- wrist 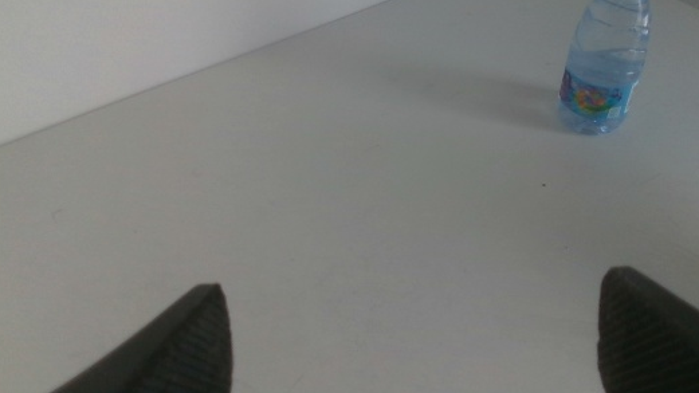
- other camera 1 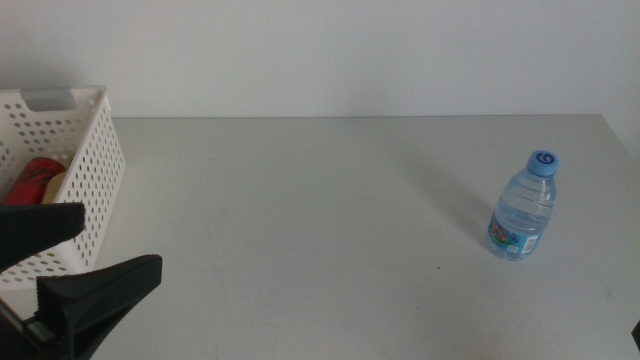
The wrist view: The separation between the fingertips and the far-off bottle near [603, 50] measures 17.5 in.
